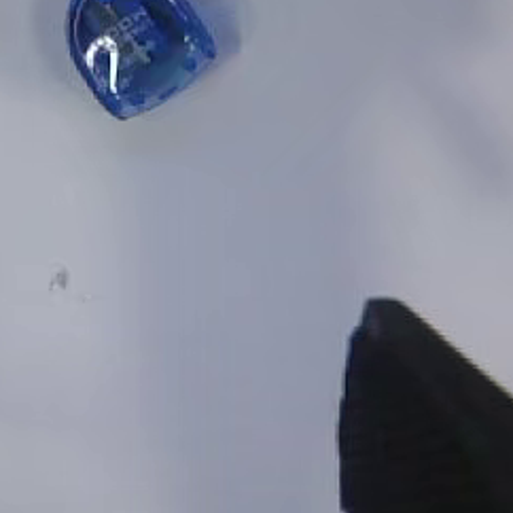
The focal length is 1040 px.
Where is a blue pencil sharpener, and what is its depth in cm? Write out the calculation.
Position in the image: (143, 43)
Edge pixels: (81, 71), (187, 0)
Span in pixels = √((187 - 81)² + (71 - 0)²) = 128 px
True span ≈ 3.6 cm
Distance = focal length × true span / span in pixels = 1040 × 3.6 / 128 = 29.2 cm
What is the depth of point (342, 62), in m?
0.294
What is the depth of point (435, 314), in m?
0.289
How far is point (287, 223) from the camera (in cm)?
29.9
